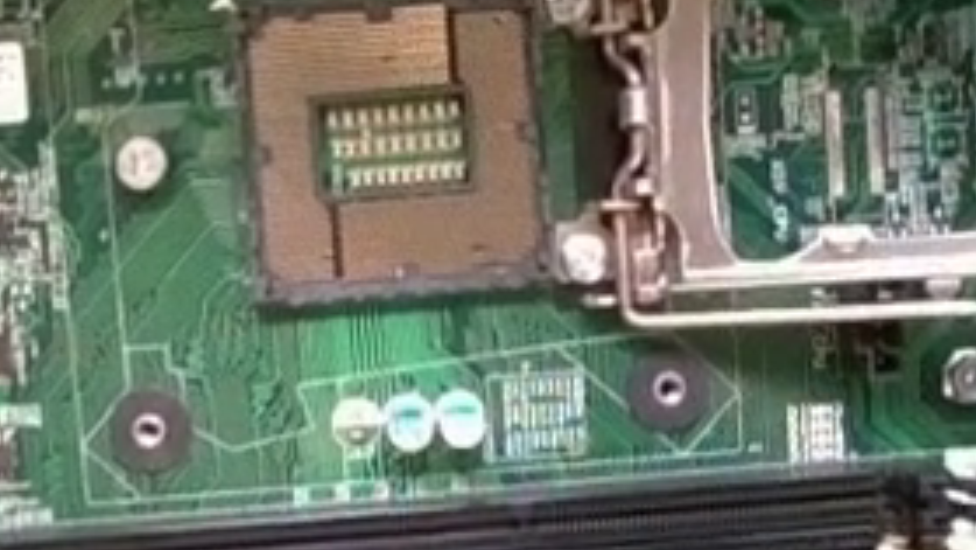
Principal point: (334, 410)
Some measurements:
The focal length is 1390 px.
Provide the 3D position vector of the empty processor socket in the camera's frame, axes x right, y up, z backward, in inches. -> (0.3, 1.5, -7.7)
